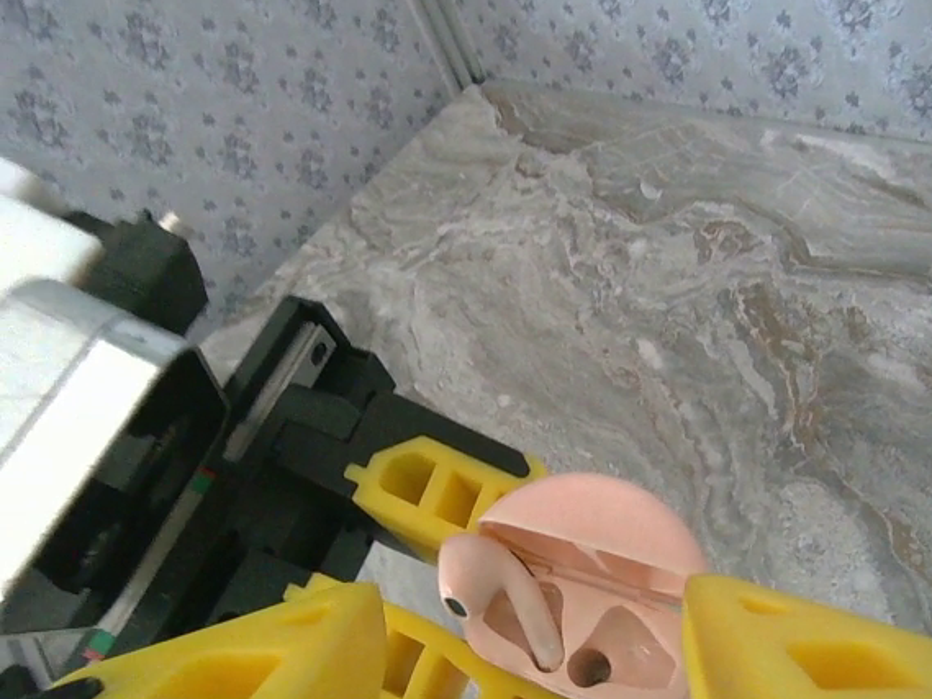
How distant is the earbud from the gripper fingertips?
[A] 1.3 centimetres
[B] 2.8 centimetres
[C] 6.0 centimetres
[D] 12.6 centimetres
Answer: B
